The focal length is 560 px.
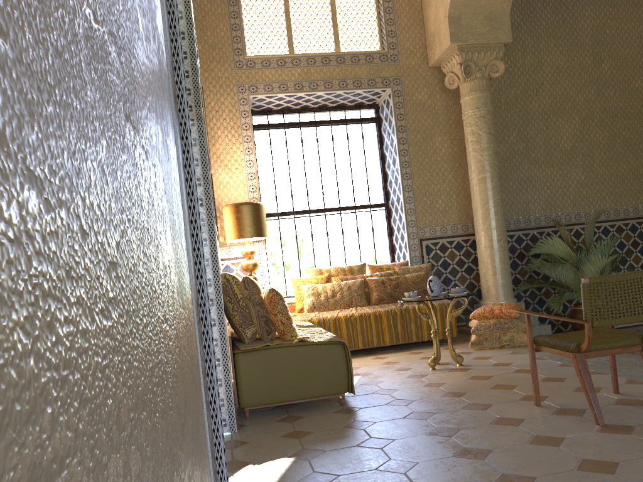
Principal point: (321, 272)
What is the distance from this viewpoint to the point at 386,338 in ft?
31.2

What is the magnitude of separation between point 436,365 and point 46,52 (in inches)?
295

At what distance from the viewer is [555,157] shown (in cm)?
1156

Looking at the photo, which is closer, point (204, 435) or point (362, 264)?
point (204, 435)

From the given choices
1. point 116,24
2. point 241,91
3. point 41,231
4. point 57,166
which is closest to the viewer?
point 41,231

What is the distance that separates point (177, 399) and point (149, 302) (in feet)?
0.98

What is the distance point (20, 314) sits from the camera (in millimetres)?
325

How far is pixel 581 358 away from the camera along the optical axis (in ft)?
15.4

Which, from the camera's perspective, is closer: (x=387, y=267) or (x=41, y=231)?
(x=41, y=231)

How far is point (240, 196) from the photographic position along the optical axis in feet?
34.4

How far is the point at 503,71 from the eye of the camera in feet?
33.9

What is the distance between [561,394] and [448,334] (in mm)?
2194

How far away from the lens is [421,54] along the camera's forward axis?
11126 mm

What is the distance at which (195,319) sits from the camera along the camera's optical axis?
69.8 inches

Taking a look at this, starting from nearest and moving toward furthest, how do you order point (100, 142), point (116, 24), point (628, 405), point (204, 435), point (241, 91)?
point (100, 142), point (116, 24), point (204, 435), point (628, 405), point (241, 91)

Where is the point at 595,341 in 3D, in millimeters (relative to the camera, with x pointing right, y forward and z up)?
(2350, 4767, -598)

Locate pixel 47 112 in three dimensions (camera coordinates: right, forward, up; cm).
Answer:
(-21, 42, 12)

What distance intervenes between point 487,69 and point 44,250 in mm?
11151

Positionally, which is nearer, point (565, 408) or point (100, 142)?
point (100, 142)

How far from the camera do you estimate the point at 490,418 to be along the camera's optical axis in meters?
5.01

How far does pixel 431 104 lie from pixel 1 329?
1162cm

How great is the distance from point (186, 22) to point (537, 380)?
4.83m

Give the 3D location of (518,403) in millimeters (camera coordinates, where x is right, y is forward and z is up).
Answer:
(1929, 5449, -1286)
